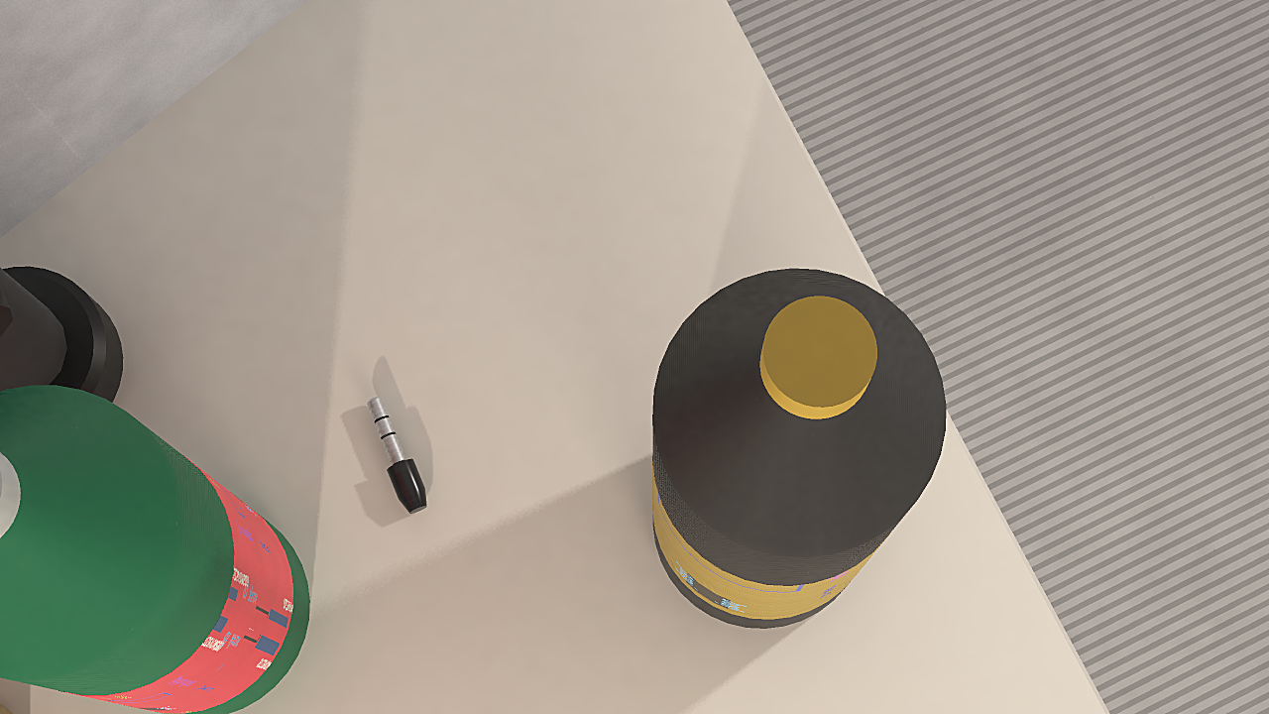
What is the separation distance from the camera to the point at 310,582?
0.84 metres

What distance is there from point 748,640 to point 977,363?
2.901 ft

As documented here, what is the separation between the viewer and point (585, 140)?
0.88m

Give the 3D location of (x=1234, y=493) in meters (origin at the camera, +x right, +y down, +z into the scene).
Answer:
(0.483, 0.110, 1.649)

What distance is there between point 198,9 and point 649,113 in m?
0.19

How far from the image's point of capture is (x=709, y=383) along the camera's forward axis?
0.58m

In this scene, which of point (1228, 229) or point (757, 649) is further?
point (1228, 229)

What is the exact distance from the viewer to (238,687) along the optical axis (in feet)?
2.54

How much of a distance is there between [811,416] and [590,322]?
0.32 m

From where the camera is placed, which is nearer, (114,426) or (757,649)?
(114,426)

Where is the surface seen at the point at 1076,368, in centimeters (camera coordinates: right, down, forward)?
(36.1, 0.9, 167.3)

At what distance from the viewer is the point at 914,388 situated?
591mm

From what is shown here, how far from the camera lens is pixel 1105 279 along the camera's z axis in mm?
1689

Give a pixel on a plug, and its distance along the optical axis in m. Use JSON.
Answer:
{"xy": [401, 465], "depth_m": 0.834}

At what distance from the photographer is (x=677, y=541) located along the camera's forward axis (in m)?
0.71

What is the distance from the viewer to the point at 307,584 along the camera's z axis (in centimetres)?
83.5
